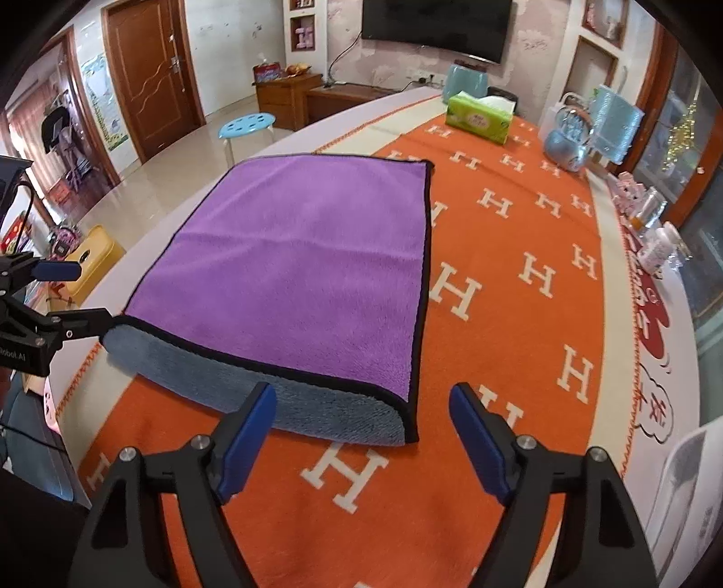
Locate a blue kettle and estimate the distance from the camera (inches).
565,145, 15.3 inches

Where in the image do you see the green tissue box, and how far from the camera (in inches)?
479,118, 16.3 inches

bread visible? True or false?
False

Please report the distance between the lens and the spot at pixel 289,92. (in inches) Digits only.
65.8

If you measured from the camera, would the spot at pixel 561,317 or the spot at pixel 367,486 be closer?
spot at pixel 367,486

